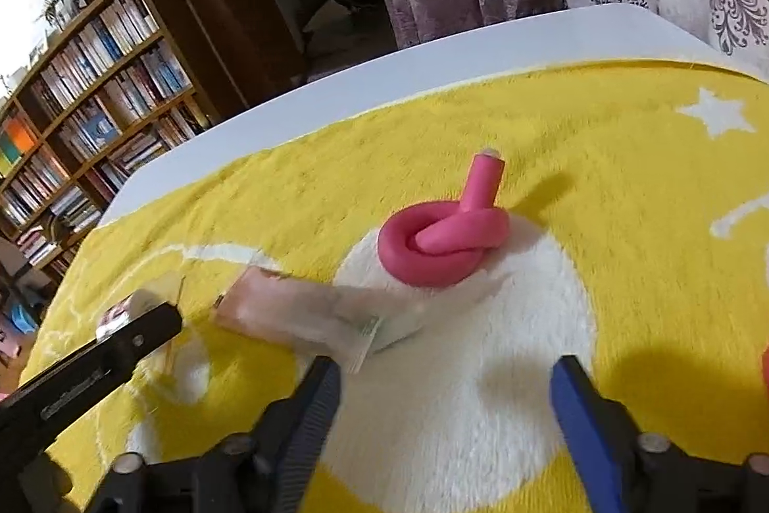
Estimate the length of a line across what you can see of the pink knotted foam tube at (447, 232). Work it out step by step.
Actual size ≈ 5.9 cm
Edge pixels: (390, 274), (495, 198)
Apparent size = √((495 − 390)² + (274 − 198)²) = 130 px
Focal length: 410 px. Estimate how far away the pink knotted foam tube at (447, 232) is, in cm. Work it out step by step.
Distance from the camera = focal length × actual size ÷ apparent size = 410 × 5.9 ÷ 130 = 18.6 cm
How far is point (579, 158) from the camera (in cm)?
21.9
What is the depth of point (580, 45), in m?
0.325
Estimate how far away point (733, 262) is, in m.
0.149
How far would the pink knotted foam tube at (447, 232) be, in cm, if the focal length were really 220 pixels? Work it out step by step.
Distance from the camera = focal length × actual size ÷ apparent size = 220 × 5.9 ÷ 130 = 10.0 cm
